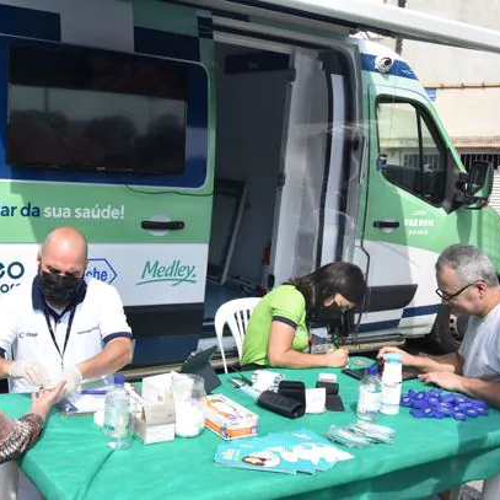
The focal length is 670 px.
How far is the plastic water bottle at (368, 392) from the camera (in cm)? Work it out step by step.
Opposite edges: (373, 364), (367, 420)
Physical size: about 20.2 cm
Size in the image = sqrt((373 - 367)^2 + (420 - 364)^2) = 56 px
Depth = focal length * physical size / size in the image = 670 * 20.2 / 56 = 241.7 cm
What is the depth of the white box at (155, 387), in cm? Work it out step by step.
Opposite edges: (141, 387), (171, 387)
Physical size: about 10.2 cm
Size in the image = 171 - 141 = 30 px
Depth = focal length * physical size / size in the image = 670 * 10.2 / 30 = 227.8 cm
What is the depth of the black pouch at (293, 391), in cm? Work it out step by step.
Opposite edges: (278, 383), (305, 396)
Physical size: about 11.1 cm
Size in the image = sqrt((305 - 278)^2 + (396 - 383)^2) = 30 px
Depth = focal length * physical size / size in the image = 670 * 11.1 / 30 = 247.9 cm
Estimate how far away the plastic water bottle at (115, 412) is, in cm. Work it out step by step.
Opposite edges: (117, 376), (117, 449)
Physical size: about 22.7 cm
Size in the image = 449 - 376 = 73 px
Depth = focal length * physical size / size in the image = 670 * 22.7 / 73 = 208.3 cm
